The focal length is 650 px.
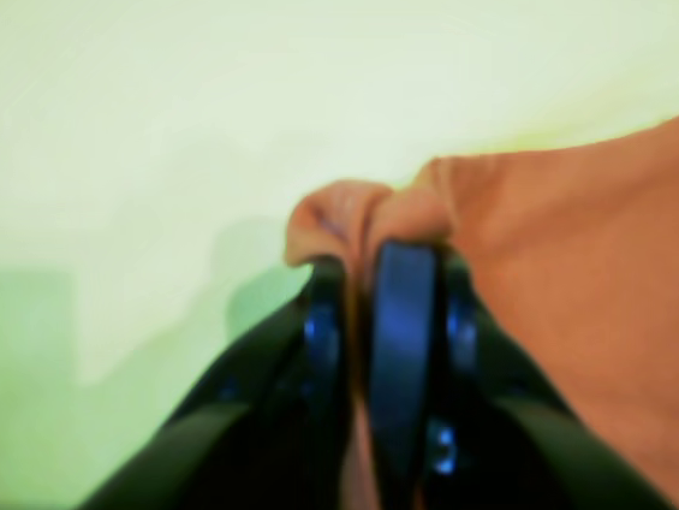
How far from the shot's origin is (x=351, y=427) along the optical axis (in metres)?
0.10

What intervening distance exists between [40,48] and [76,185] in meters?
0.03

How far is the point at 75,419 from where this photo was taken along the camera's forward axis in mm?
125

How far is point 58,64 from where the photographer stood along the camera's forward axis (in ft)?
0.47

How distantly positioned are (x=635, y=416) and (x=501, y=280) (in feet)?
0.16

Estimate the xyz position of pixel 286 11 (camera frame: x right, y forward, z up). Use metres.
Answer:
(-0.012, 0.162, 0.057)

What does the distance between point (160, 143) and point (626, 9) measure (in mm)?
139

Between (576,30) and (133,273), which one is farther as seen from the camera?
(576,30)

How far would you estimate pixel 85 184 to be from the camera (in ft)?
0.45

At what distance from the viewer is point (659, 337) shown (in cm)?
16.5

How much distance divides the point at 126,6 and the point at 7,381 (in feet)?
0.28

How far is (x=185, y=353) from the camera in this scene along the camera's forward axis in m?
0.13

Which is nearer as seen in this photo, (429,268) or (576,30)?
(429,268)

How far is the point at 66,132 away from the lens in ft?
0.46

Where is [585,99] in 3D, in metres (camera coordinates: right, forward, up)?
(0.067, 0.179, 0.042)

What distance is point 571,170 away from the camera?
6.63 inches

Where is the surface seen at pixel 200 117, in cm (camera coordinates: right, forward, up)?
(-3.0, 14.8, 2.9)

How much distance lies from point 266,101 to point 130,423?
0.08 meters

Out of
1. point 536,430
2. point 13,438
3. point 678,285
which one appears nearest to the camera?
point 536,430

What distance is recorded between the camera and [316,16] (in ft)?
0.54

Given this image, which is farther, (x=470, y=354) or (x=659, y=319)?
(x=659, y=319)

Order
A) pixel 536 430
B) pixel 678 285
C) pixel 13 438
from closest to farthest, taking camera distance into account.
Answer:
pixel 536 430
pixel 13 438
pixel 678 285

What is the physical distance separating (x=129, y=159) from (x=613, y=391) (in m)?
0.13
